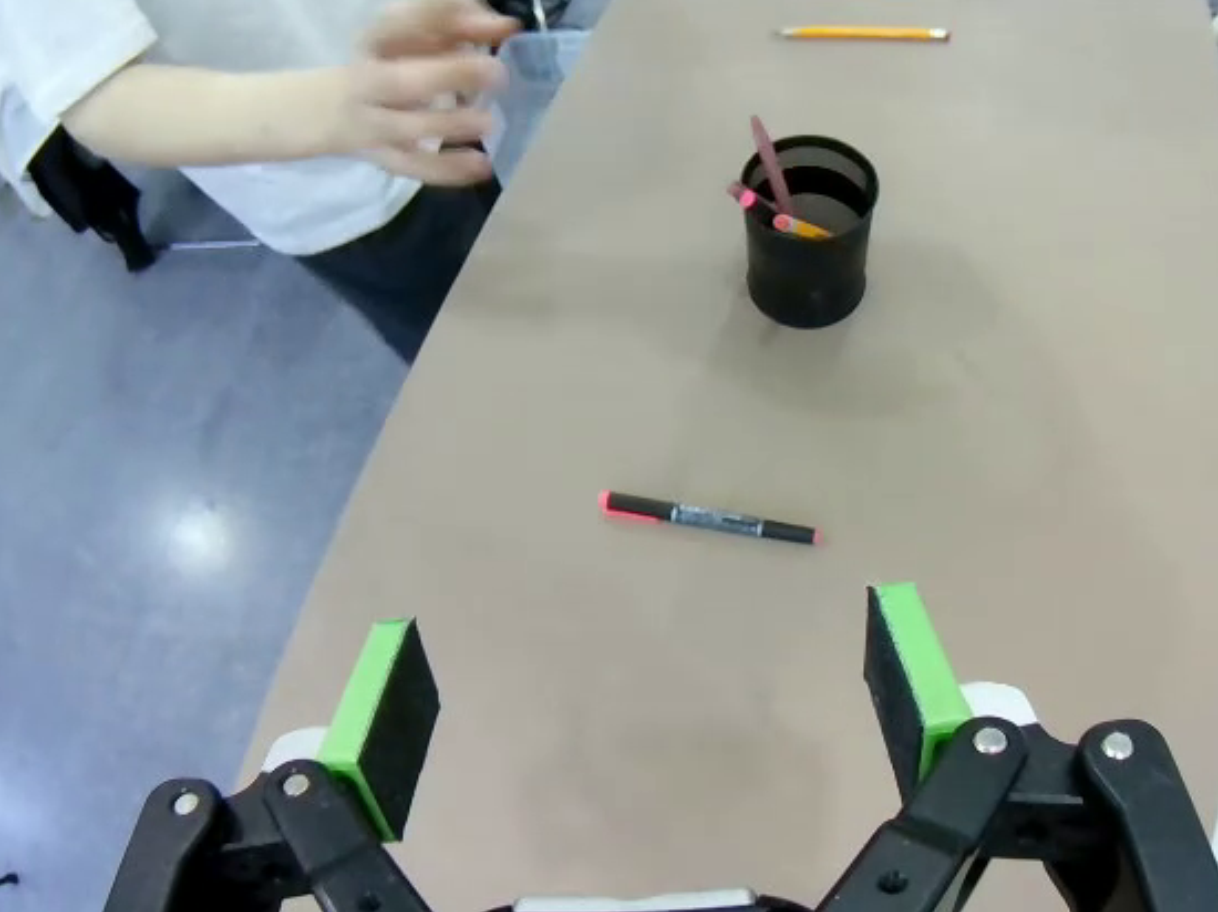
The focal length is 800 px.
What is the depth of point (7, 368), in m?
2.035
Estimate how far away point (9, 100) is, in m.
1.450
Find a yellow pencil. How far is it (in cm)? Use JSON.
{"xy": [798, 29], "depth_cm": 65.4}
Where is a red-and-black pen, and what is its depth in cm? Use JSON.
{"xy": [625, 505], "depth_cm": 49.0}
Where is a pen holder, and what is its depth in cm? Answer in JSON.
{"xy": [802, 282], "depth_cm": 48.7}
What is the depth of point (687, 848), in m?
0.403
